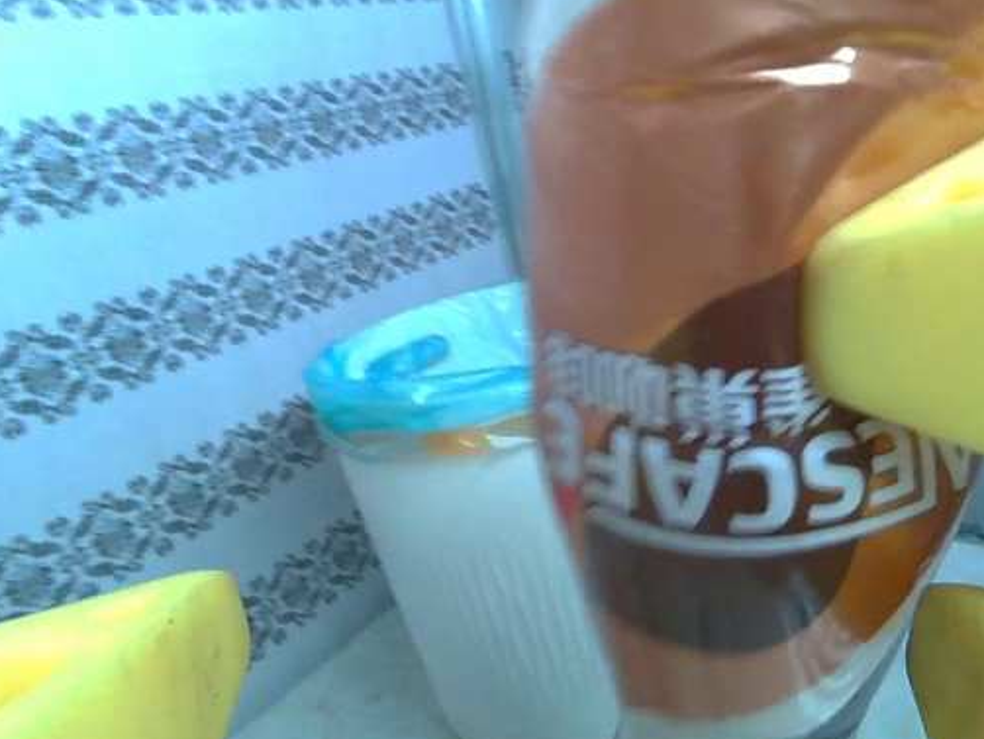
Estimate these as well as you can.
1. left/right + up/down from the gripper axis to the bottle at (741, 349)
Right: 15 millimetres, then up: 39 millimetres
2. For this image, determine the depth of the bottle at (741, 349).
71 millimetres
